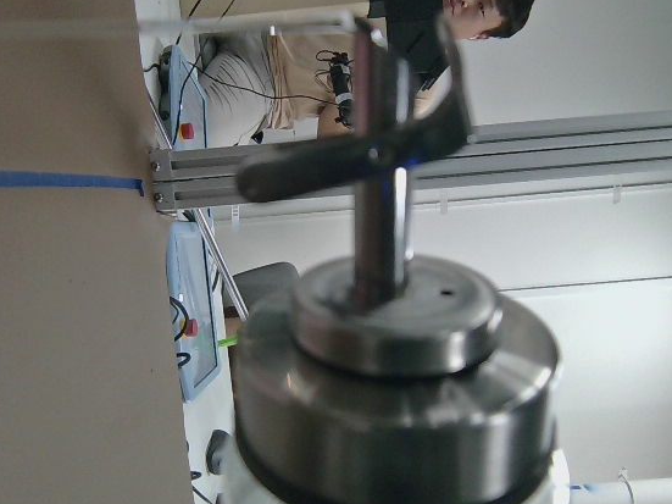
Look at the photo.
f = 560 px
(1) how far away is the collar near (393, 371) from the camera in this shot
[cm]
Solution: 15.4cm.
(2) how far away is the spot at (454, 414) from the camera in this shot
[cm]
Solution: 14.8cm.
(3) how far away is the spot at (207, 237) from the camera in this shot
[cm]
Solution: 102.7cm.
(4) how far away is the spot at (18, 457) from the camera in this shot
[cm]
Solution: 33.1cm.
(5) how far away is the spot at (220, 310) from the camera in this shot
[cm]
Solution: 125.4cm.
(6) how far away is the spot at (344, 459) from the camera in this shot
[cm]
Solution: 14.8cm.
